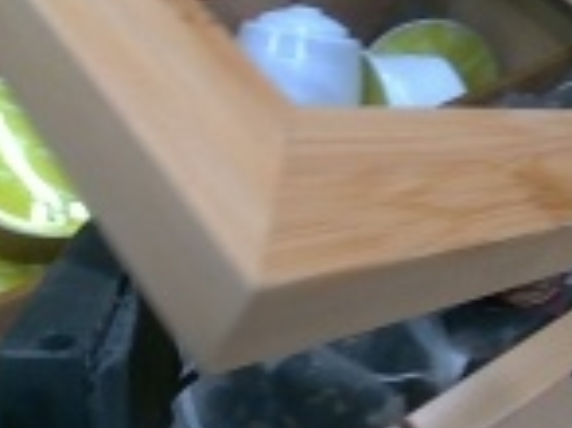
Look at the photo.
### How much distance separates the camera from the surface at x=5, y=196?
Roughly 20.5 centimeters

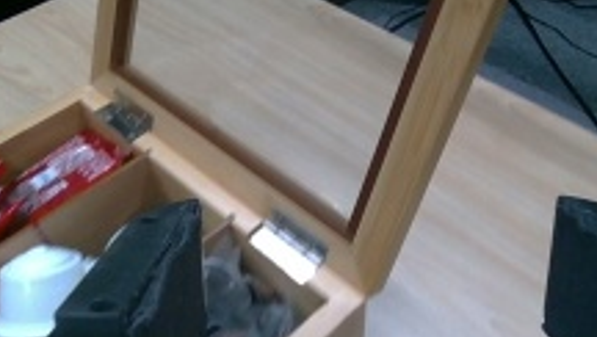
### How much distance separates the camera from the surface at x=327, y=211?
Roughly 27.8 centimeters

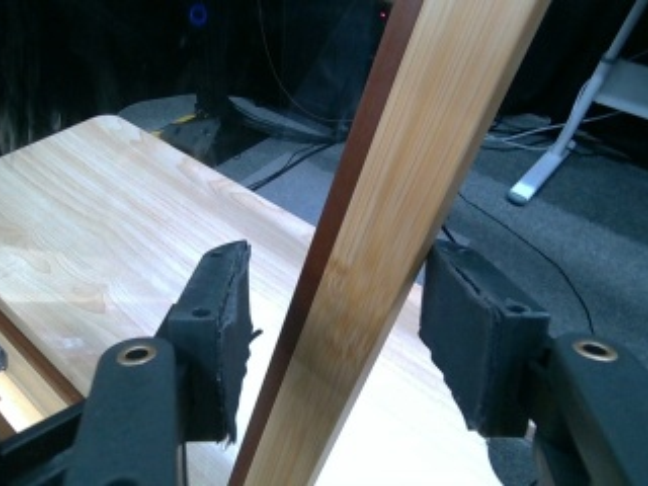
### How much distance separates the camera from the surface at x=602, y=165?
Roughly 173.6 centimeters

